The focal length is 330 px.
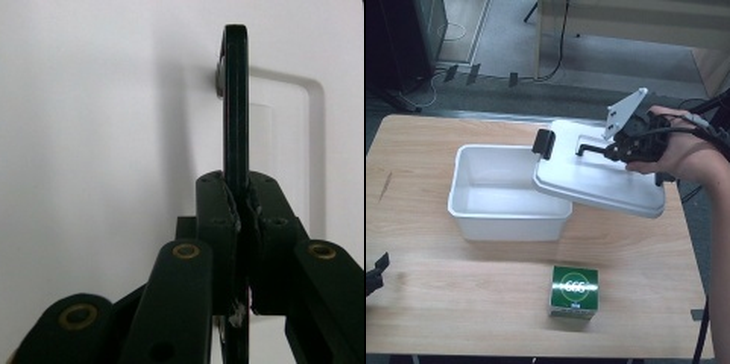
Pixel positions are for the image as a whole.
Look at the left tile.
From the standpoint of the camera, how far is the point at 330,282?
0.060m

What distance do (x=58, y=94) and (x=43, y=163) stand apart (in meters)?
0.036

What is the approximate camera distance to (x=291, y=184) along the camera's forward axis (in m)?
0.223

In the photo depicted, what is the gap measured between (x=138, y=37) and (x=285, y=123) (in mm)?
110

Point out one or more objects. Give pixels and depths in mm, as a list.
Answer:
- white lid (91, 152): 180 mm

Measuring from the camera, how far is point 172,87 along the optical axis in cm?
19.3

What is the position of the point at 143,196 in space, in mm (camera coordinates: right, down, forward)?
(-21, 8, 188)

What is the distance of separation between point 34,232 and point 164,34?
0.427ft

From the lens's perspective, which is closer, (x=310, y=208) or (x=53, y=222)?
(x=53, y=222)

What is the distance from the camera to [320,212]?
0.226m

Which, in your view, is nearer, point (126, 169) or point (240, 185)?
point (240, 185)

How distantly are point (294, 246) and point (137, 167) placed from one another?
0.418 ft

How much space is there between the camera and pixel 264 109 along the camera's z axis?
0.712 feet

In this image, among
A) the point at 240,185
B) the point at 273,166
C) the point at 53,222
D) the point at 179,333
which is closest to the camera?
the point at 179,333

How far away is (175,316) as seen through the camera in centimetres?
5.5

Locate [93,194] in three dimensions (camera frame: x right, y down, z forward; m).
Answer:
(-0.047, 0.007, 0.180)

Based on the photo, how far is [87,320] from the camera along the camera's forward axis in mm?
58

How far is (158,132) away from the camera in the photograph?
0.627 feet
